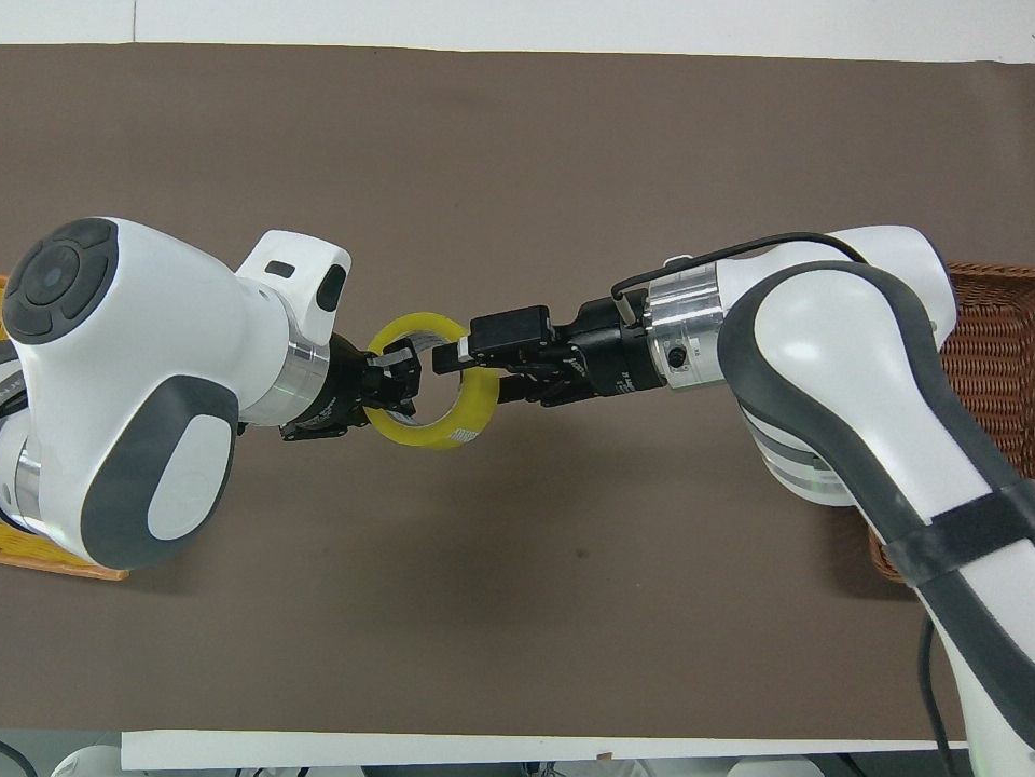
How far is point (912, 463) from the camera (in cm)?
33.4
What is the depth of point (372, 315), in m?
0.863
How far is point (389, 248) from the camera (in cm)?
87.1
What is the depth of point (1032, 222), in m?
0.876
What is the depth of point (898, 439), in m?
0.340
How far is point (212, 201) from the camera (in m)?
0.875
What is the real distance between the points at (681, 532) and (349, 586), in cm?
38.3
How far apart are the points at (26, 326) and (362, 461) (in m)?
0.522
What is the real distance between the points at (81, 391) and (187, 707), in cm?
59.5
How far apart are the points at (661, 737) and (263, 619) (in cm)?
46.2
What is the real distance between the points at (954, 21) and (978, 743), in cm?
90.6
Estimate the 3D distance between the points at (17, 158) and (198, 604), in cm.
56.9
